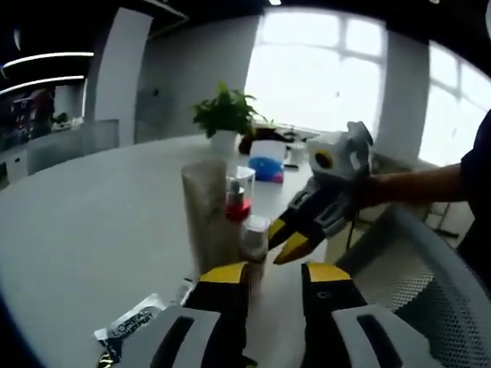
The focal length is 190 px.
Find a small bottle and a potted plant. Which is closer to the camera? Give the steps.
Small bottle: pixel (254, 227), depth ≈ 18.2 cm
Potted plant: pixel (225, 115), depth ≈ 88.7 cm
Compare the depths: 18.2 < 88.7
Closer: small bottle
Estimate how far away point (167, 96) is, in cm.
240.8
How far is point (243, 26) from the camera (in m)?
1.912
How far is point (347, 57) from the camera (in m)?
1.754
